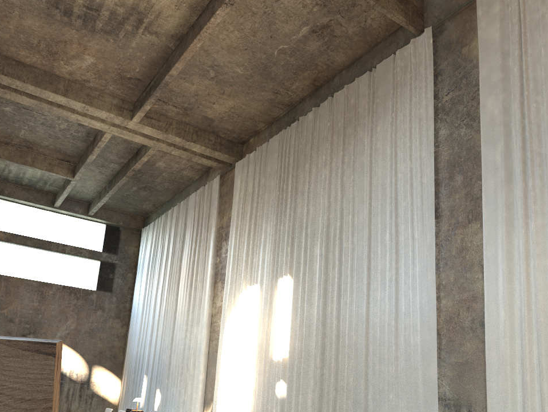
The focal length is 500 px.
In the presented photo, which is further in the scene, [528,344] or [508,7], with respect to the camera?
[508,7]

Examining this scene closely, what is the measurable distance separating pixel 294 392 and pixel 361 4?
8245 millimetres

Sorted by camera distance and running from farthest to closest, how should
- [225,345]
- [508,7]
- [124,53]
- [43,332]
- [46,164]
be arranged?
[43,332]
[46,164]
[225,345]
[124,53]
[508,7]

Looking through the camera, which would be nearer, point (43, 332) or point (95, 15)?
point (95, 15)

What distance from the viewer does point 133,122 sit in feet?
48.3

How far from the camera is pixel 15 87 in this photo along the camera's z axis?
1350 cm

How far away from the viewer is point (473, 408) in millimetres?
7320

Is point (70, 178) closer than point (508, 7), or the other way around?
point (508, 7)

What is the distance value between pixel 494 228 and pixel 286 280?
5.59 meters

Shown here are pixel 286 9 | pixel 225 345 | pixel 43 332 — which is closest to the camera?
pixel 286 9

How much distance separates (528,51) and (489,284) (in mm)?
3698

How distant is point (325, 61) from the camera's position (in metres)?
12.6

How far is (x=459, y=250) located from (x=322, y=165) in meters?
4.61

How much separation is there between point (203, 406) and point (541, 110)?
11619mm

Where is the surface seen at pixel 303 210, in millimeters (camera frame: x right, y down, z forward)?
(720, 107, 12409)

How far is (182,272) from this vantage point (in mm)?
17860

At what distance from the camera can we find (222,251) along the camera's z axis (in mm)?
15945

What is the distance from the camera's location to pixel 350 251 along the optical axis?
1046 cm

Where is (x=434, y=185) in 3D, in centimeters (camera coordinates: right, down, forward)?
(292, -36, 930)

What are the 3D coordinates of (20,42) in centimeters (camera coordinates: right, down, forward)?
(-607, -388, 1268)

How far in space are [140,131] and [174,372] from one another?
7820 mm

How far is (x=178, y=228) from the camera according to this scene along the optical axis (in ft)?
63.2

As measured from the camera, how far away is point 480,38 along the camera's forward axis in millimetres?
9169
